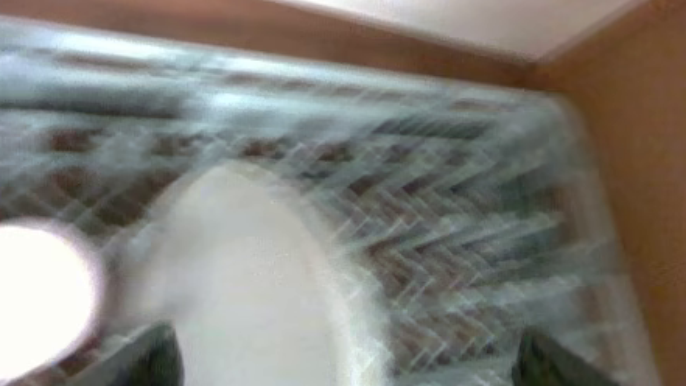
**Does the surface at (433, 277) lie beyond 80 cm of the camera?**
No

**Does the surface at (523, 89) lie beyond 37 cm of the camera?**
Yes

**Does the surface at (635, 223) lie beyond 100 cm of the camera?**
No

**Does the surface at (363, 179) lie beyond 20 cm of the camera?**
Yes

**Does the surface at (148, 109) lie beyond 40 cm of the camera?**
No

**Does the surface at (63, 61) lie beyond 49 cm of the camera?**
No

